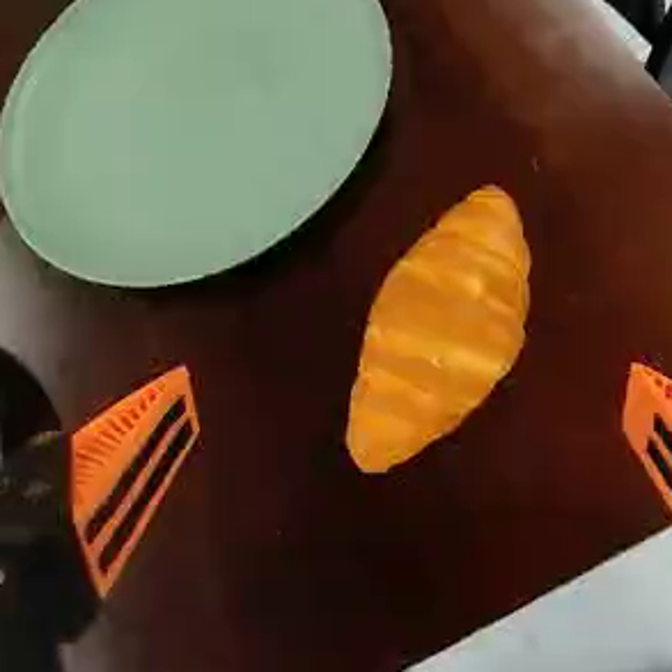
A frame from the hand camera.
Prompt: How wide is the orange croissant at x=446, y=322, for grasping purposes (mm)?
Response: The orange croissant at x=446, y=322: about 65 mm.

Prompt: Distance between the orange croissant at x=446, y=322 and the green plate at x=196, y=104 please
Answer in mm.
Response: Around 227 mm, point to point.

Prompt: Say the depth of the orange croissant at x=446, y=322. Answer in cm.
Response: Estimated at 22.8 cm.

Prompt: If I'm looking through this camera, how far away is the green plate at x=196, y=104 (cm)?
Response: It's 34.3 cm away.

